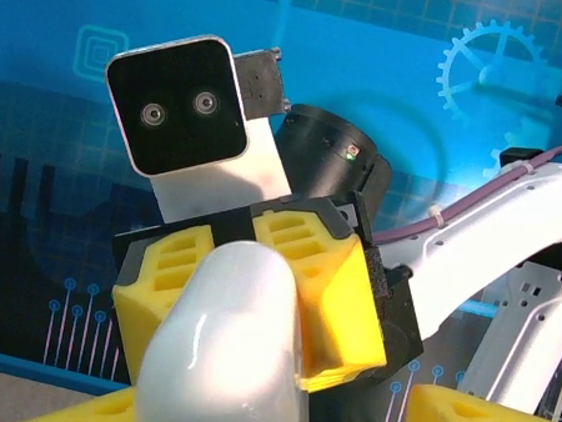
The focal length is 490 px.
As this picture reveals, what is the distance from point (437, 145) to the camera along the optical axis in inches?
27.77

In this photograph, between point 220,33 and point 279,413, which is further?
point 220,33

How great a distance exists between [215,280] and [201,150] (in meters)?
0.103

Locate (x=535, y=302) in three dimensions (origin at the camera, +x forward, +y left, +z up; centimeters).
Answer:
(39.6, -21.0, -7.6)

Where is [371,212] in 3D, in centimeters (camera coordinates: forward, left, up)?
(28.8, -5.4, -0.1)

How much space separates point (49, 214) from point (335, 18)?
0.510m

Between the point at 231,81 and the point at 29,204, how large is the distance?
67.0 centimetres

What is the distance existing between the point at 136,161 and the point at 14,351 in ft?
2.367

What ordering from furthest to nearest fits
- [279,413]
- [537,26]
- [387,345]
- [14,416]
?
1. [537,26]
2. [14,416]
3. [387,345]
4. [279,413]

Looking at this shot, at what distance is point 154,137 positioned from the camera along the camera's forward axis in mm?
173

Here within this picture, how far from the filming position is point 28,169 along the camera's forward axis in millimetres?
728

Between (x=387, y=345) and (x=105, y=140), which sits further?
(x=105, y=140)

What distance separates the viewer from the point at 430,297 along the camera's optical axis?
0.306m

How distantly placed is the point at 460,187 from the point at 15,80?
670mm

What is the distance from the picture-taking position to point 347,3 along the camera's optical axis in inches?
27.51

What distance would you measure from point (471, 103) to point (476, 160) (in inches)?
3.24

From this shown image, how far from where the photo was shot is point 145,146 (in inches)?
6.85

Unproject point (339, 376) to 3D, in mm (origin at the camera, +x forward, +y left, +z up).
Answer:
(117, -14, -41)

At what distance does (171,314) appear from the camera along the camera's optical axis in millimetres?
73

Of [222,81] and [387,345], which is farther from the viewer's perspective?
[387,345]

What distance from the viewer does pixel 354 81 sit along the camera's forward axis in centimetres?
70.4

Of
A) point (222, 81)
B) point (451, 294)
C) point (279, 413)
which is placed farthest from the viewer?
point (451, 294)

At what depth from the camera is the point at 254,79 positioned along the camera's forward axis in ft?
0.569
